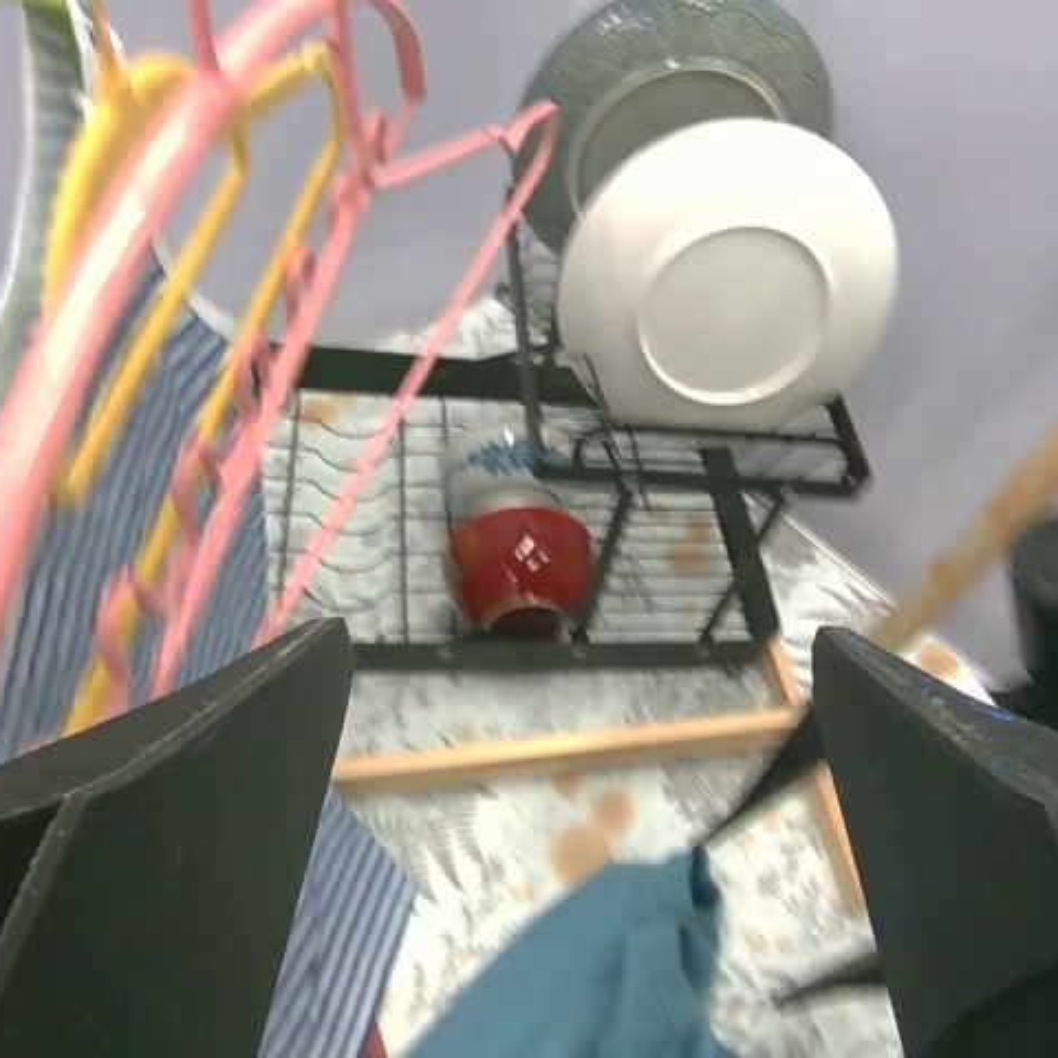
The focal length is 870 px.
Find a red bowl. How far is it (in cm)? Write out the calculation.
Position in the image: (519, 560)
Endpoints: (520, 508), (520, 633)
Apparent size = 633 - 508 = 125 px
Actual size ≈ 8.8 cm
Depth = focal length * actual size / apparent size = 870 * 8.8 / 125 = 61.2 cm
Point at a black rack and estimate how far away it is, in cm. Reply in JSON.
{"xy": [631, 474], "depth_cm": 48.0}
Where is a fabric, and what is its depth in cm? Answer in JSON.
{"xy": [607, 979], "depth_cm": 51.8}
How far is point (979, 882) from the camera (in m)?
0.09
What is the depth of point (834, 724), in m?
0.14
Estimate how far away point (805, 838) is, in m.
0.63
